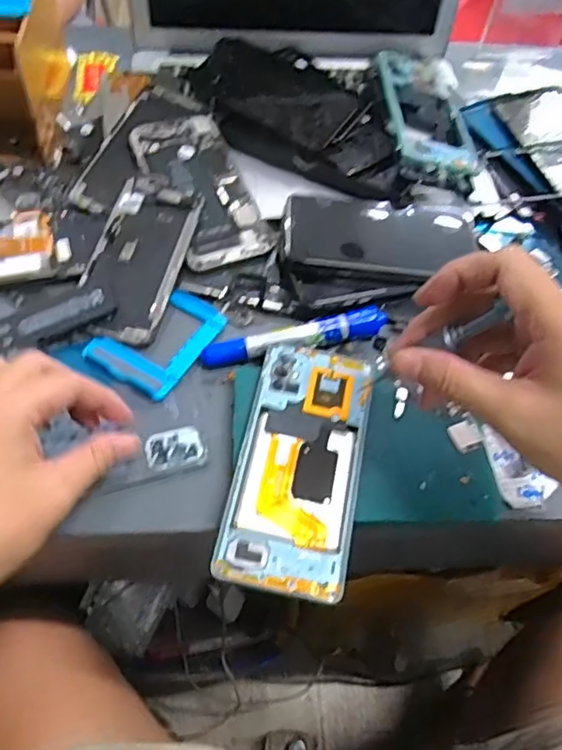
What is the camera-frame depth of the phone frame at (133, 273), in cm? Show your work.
Edges: (168, 188), (113, 338)
True size across the view ≈ 12.0 cm
Size in pixels = √((168 - 113)² + (338 - 188)²) = 160 px
Focal length ≈ 600 px
Distance from the camera = focal length · true size / size in pixels = 600 · 12.0 / 160 = 45.0 cm
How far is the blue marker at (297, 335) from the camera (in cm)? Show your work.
Edges: (200, 361), (387, 318)
True size across the view ≈ 13.8 cm
Size in pixels = √((387 - 200)² + (361 - 318)²) = 192 px
Distance from the camera = focal length · true size / size in pixels = 600 · 13.8 / 192 = 43.1 cm
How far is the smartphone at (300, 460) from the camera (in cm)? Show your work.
Edges: (326, 351), (274, 594)
True size across the view ≈ 15.4 cm
Size in pixels = √((326 - 274)² + (594 - 351)²) = 249 px
Distance from the camera = focal length · true size / size in pixels = 600 · 15.4 / 249 = 37.1 cm
